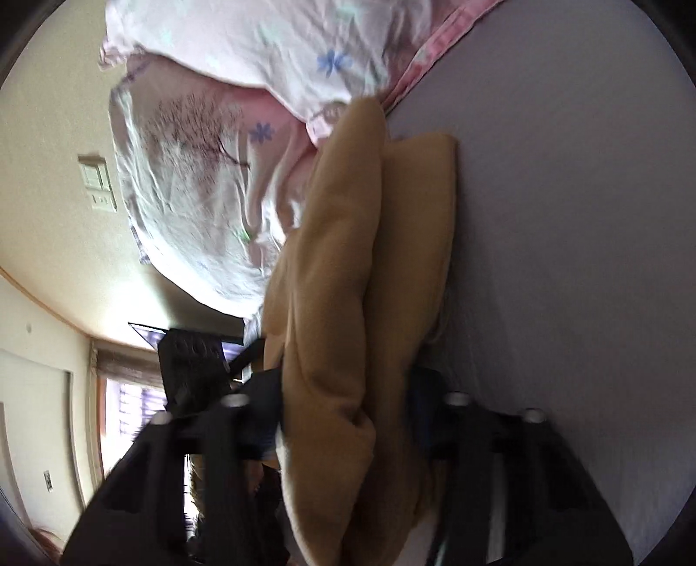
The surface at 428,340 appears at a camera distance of 12.4 cm.
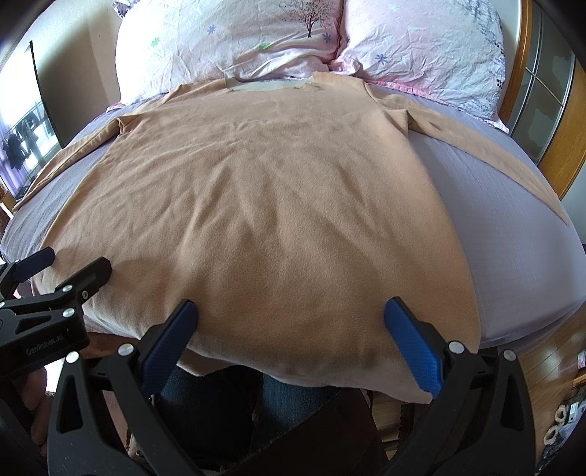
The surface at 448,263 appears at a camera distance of 12.4 cm.
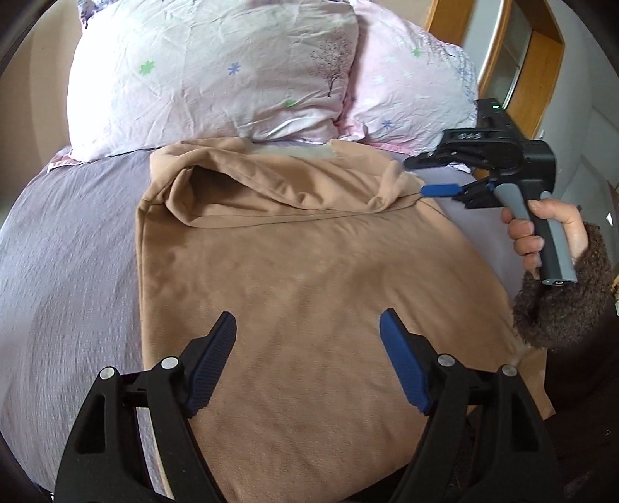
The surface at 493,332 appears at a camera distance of 19.7 cm.
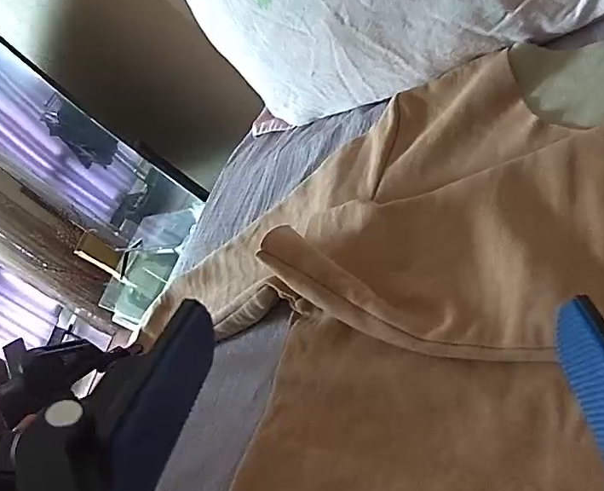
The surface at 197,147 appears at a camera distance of 113.2 cm.
